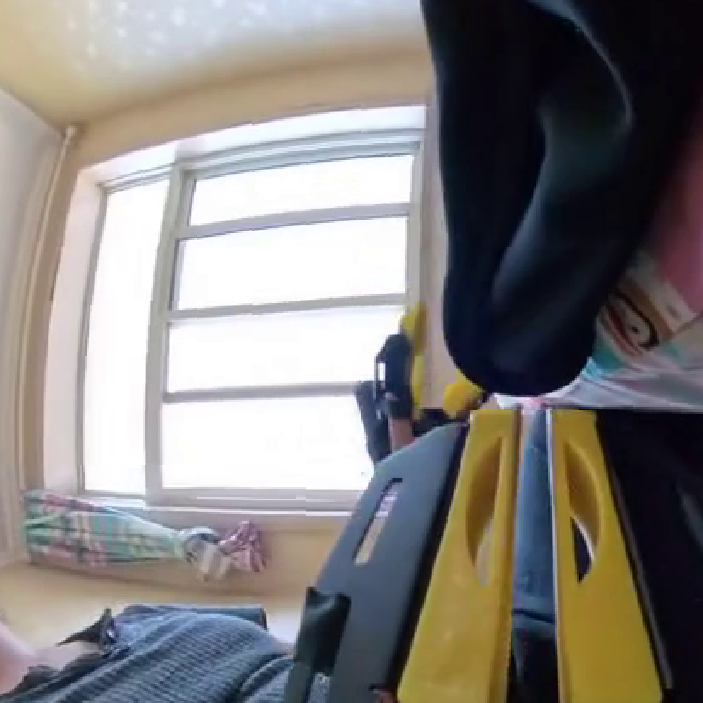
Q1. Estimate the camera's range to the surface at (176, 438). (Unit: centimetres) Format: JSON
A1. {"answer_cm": 261.4}

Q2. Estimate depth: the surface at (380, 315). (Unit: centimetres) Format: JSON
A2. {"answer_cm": 245.3}

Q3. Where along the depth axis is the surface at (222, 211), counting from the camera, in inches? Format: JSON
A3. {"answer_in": 109.5}

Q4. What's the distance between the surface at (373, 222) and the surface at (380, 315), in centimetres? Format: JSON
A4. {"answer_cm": 51.7}

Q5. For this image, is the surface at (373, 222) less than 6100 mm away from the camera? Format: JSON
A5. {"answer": true}

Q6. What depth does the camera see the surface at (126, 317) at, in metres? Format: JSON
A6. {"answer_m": 2.829}

